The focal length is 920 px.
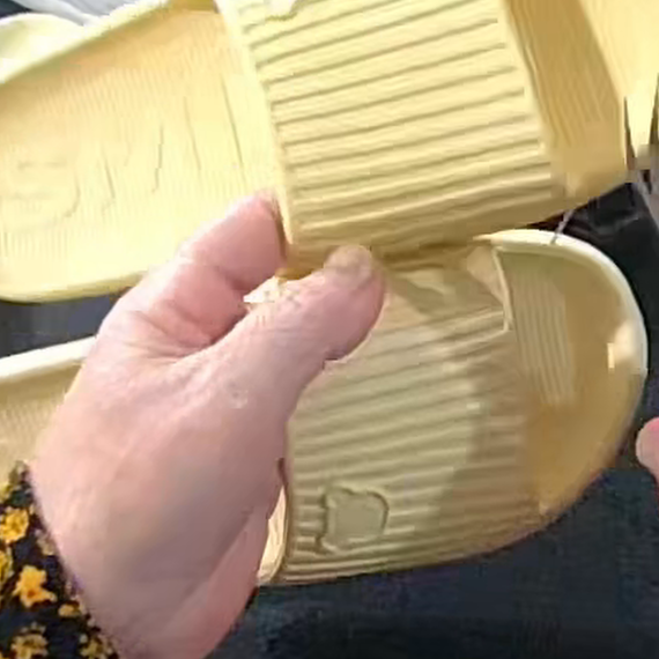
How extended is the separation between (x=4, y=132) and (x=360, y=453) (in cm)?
16.2

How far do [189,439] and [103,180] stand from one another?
0.467ft

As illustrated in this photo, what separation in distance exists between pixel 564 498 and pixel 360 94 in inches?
5.64

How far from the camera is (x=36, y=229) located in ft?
1.041

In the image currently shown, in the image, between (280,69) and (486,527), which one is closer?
(280,69)

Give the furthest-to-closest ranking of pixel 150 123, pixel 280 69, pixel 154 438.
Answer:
pixel 150 123 → pixel 280 69 → pixel 154 438

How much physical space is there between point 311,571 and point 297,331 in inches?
4.00

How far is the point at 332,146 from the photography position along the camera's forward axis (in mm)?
231

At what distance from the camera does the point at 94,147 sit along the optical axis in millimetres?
307

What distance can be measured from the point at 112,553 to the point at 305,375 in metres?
0.056

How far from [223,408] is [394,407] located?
0.251ft

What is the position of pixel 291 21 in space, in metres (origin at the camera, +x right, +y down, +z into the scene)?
(-0.010, -0.079, 0.234)

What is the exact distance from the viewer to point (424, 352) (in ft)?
0.859

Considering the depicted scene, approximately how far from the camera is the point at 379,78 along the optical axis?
23.2 centimetres

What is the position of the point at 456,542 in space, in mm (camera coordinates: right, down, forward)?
(39, 66, 287)

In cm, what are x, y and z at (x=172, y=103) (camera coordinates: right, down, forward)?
(-5.0, -7.2, 29.7)

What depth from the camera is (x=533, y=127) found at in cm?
23.3

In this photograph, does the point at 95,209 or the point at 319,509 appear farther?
the point at 95,209

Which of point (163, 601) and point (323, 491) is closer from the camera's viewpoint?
point (163, 601)

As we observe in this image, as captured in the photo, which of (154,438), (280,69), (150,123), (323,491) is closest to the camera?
(154,438)

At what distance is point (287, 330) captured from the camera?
209 millimetres

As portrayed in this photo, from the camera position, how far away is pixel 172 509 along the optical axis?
0.194 m

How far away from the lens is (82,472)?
19.4cm
